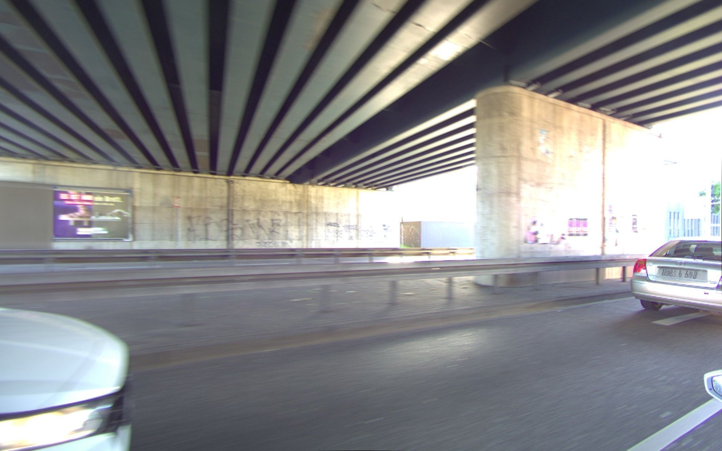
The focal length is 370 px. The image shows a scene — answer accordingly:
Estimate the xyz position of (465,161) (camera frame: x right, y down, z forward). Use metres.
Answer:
(6.09, -3.84, 22.16)

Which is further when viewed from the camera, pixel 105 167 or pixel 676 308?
pixel 105 167

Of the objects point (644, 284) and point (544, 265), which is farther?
point (544, 265)

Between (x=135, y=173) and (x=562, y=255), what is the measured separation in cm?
2257

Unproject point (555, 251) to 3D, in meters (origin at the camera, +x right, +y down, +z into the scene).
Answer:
(5.10, 0.61, 9.85)

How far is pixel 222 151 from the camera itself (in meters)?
18.9

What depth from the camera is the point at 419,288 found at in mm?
7923

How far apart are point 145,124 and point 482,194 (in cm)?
1270

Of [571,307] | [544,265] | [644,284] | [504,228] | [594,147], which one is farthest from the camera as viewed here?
[594,147]

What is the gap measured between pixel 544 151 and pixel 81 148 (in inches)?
820

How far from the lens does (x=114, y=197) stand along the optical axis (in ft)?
69.3

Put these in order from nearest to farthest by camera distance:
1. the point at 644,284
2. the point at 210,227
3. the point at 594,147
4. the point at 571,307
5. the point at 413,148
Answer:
the point at 644,284
the point at 571,307
the point at 594,147
the point at 413,148
the point at 210,227

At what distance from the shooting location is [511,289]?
8111 mm

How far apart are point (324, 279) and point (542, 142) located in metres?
7.24

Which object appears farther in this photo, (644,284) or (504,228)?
(504,228)

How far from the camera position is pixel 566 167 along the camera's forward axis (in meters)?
10.2

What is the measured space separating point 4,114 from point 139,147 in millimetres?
7768

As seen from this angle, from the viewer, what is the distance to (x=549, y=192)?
969 cm

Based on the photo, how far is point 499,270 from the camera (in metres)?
7.50

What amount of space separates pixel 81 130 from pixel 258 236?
11969 mm

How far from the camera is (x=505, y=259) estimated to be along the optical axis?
7.51 meters

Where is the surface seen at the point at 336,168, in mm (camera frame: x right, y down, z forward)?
(-1867, -3939, 25517)

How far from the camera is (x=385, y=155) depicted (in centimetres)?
2075
